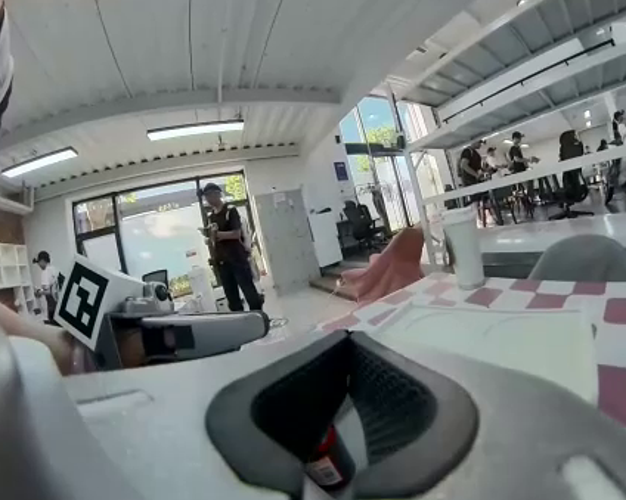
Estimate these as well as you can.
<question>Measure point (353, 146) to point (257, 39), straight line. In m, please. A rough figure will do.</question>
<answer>3.8</answer>
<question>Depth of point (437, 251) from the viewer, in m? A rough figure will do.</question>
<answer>1.5</answer>
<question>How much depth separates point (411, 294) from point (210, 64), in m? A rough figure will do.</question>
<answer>1.2</answer>
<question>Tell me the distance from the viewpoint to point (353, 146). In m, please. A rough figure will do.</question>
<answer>5.0</answer>
